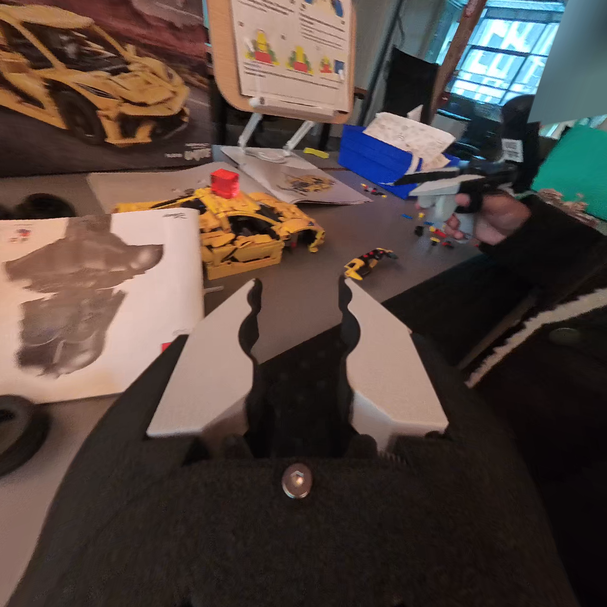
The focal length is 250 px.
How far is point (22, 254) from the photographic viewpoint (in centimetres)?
22.4

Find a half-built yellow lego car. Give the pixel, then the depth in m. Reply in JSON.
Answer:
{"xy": [243, 229], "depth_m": 0.327}

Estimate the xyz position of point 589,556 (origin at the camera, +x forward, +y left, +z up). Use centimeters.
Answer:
(14.5, -16.3, -14.4)

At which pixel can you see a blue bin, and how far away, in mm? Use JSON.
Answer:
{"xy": [371, 157], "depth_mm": 702}

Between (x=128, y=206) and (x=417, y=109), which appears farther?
(x=417, y=109)

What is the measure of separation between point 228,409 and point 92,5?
555 millimetres

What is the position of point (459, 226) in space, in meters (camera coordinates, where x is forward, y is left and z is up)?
(0.421, -0.258, 0.127)

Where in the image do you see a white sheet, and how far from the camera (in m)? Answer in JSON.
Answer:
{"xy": [98, 295], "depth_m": 0.216}

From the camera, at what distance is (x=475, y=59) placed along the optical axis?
4769 mm

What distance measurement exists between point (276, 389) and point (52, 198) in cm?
35.0

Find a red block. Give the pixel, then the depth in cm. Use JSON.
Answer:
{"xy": [225, 183], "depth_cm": 29.7}

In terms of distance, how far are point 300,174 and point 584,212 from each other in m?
1.259

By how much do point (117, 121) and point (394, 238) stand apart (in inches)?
20.06

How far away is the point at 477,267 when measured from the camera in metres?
0.428

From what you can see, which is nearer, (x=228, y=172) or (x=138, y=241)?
(x=138, y=241)

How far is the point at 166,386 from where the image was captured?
73 mm

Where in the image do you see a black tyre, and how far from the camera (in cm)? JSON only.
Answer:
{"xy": [16, 430], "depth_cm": 14.5}

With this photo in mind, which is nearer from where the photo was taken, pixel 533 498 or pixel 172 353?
pixel 533 498

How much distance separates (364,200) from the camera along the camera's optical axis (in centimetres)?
60.5

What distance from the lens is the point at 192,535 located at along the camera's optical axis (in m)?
0.043

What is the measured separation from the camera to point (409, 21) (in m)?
4.113

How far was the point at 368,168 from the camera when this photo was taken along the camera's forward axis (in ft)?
2.376
